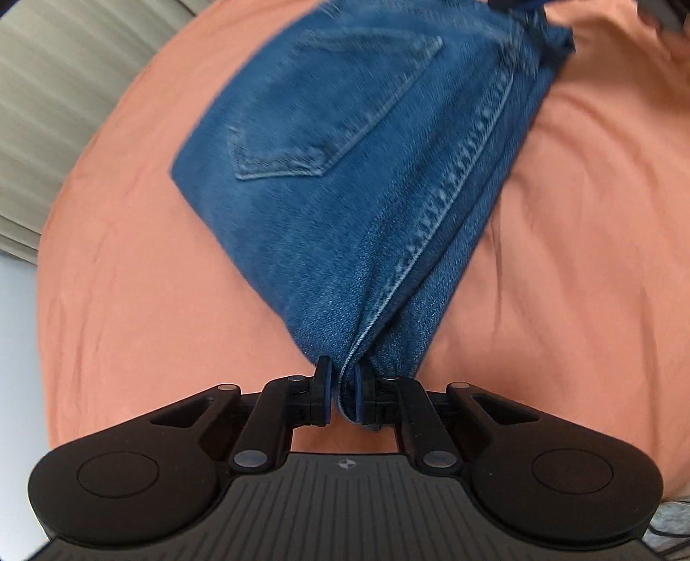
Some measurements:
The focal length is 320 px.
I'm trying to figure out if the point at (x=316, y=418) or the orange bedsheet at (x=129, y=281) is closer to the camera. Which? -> The point at (x=316, y=418).
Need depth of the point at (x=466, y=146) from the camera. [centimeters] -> ~13.2 cm.
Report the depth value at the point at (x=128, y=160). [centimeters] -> ~37.9 cm.
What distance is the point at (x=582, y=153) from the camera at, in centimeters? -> ~12.8 cm.
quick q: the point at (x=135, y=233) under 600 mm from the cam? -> Yes.
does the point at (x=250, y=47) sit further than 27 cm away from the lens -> Yes.
